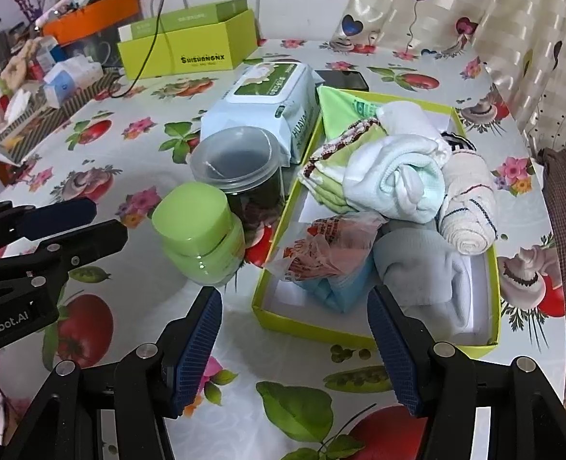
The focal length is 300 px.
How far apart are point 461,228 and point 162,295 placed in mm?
218

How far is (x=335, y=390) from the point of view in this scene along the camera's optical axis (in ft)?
0.53

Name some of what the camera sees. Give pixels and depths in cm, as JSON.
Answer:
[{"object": "lime-green jar", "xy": [199, 237], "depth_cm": 17.0}, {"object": "grey-blue cloth", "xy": [428, 278], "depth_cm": 15.4}, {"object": "crumpled orange-printed plastic bag", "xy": [332, 246], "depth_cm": 15.5}, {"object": "striped cream roll", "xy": [469, 201], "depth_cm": 16.1}, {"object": "shallow lime-green box", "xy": [293, 323], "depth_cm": 16.7}]

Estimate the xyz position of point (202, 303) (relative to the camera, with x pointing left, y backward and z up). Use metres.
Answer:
(0.030, -0.104, -0.027)

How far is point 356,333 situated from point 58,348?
0.787 feet

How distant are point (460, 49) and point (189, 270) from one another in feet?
1.94

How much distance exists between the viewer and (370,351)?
0.571 ft

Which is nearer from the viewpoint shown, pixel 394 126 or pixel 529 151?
pixel 394 126

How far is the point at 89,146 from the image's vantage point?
14.64 inches

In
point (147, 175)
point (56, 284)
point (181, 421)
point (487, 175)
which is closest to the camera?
point (56, 284)

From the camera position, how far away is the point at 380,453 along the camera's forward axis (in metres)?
0.13

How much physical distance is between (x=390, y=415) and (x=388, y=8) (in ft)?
1.99

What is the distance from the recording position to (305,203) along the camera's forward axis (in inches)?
9.72

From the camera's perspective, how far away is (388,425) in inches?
5.56

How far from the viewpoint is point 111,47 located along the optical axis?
1.899 feet

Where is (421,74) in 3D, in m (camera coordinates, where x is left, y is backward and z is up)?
(-0.245, -0.433, 0.275)

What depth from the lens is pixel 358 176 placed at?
189mm

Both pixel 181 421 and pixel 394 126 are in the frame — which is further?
pixel 394 126
